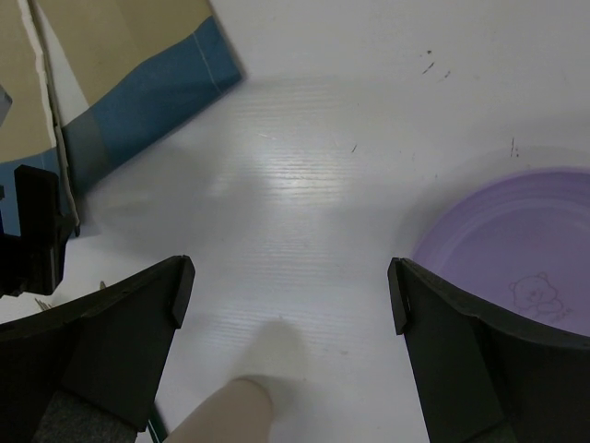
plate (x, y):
(516, 249)
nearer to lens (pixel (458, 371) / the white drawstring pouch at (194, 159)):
no white drawstring pouch visible
